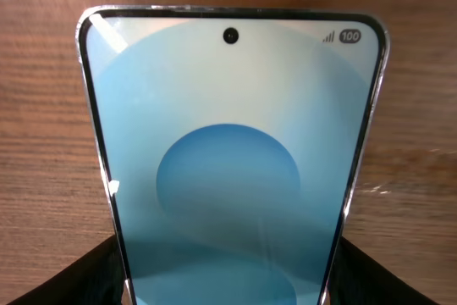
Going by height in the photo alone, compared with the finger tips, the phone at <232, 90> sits higher.
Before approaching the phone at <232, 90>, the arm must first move 2 mm to the right and 57 mm up.
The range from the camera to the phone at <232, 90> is 67 mm.
